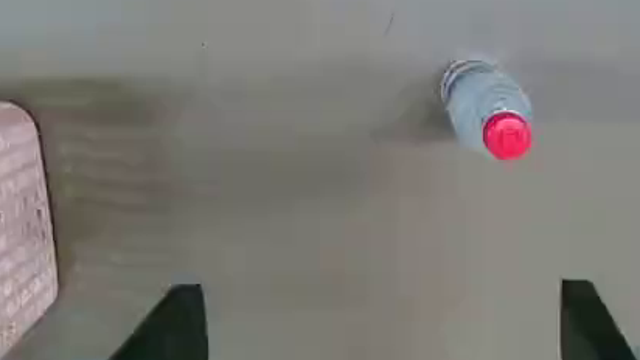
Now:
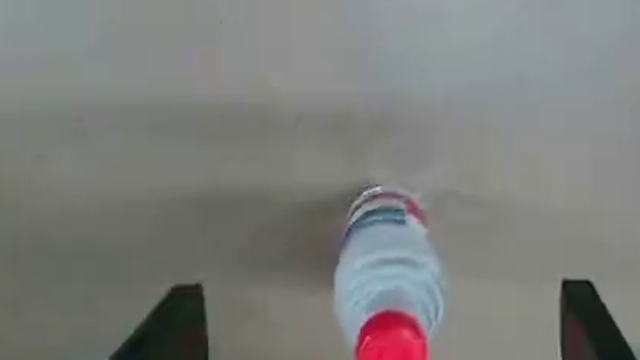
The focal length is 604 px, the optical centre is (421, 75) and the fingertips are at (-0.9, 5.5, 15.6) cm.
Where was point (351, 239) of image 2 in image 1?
[455, 88]
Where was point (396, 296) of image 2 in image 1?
[503, 104]
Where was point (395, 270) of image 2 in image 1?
[497, 92]
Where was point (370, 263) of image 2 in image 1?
[477, 91]
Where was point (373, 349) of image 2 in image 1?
[495, 133]
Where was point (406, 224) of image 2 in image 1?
[492, 74]
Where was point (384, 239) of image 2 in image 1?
[482, 79]
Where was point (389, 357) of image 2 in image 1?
[506, 136]
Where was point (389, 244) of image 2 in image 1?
[487, 82]
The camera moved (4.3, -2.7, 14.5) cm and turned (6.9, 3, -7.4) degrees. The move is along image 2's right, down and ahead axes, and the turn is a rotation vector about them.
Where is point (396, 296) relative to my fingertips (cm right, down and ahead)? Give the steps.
Same point in image 1: (503, 104)
Lens distortion: small
With the camera's turn undone = (503, 104) rotated by (-6.9, -3, 7.4) degrees = (463, 186)
Parallax in y = 186 - 296 = -110 px
Pixels from centre = 186 - 75 = 111 px
Depth = (focal length * move down - pixels from centre * move ahead) / parallax = (604 * (-2.7) - 111 * 14.5) / (-110) = (-1630.8 - 1609.5) / (-110) = -3240.3 / (-110) = 29.5 cm
Right of the camera = (x - centre x) * depth / focal length = (396 - 421) * 29.5 / 604 = -1.2 cm
Down from the camera = (y - centre y) * depth / focal length = (296 - 75) * 29.5 / 604 = 10.8 cm
From the fingertips = (right, down, depth) - fingertips = (-1.2, 10.8, 29.5) - (-0.9, 5.5, 15.6) = (-0.3, 5.3, 13.9) cm
If I closed now, would that point be between the fingertips? no
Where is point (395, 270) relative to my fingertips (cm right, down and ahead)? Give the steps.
Same point in image 1: (497, 92)
Lens distortion: small
With the camera's turn undone = (497, 92) rotated by (-6.9, -3, 7.4) degrees = (458, 173)
Parallax in y = 173 - 270 = -97 px
Pixels from centre = 173 - 75 = 98 px
Depth = (focal length * move down - pixels from centre * move ahead) / parallax = (604 * (-2.7) - 98 * 14.5) / (-97) = (-1630.8 - 1421) / (-97) = -3051.8 / (-97) = 31.5 cm
Right of the camera = (x - centre x) * depth / focal length = (395 - 421) * 31.5 / 604 = -1.4 cm
Down from the camera = (y - centre y) * depth / focal length = (270 - 75) * 31.5 / 604 = 10.2 cm
From the fingertips = (right, down, depth) - fingertips = (-1.4, 10.2, 31.5) - (-0.9, 5.5, 15.6) = (-0.5, 4.7, 15.9) cm
If I closed now, would that point be between the fingertips? no
